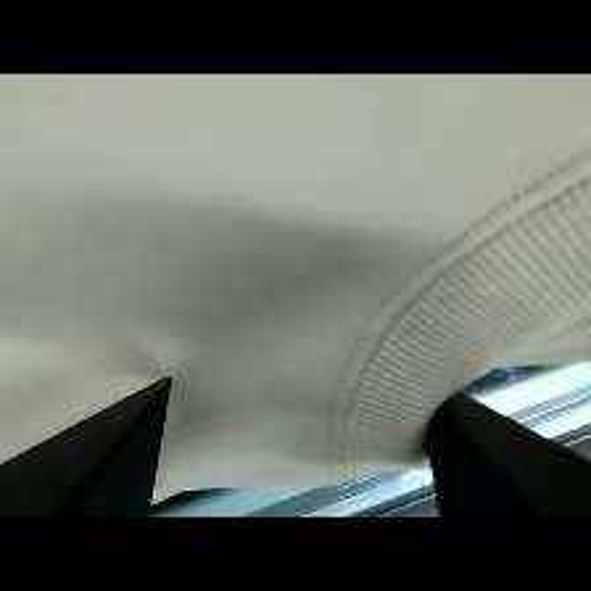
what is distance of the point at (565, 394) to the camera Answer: Along the camera's viewing axis, the point at (565, 394) is 22 cm out.
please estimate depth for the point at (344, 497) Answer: Looking through the camera, the point at (344, 497) is about 23 cm away.
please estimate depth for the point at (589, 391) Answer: Seen from the camera, the point at (589, 391) lies at a depth of 22 cm.
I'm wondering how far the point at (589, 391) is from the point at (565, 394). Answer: The direct distance between the point at (565, 394) and the point at (589, 391) works out to 1 cm.
